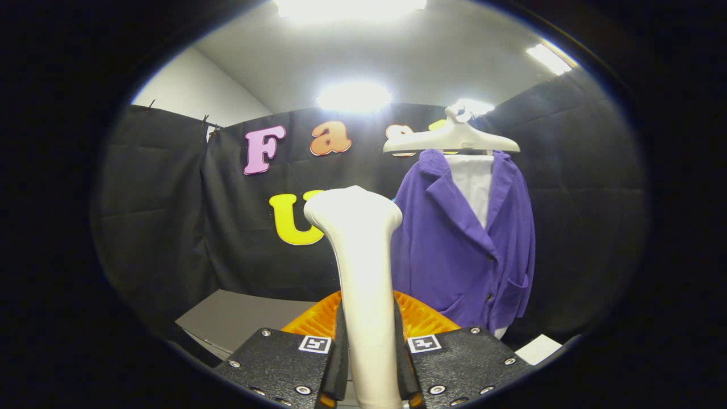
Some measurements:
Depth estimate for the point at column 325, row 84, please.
185.9 centimetres

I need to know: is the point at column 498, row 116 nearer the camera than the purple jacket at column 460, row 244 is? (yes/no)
no

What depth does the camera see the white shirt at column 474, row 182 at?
36.9 centimetres

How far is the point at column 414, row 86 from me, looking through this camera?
198.4 centimetres

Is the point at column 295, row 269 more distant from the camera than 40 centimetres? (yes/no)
yes

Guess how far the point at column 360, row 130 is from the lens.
95.3 centimetres

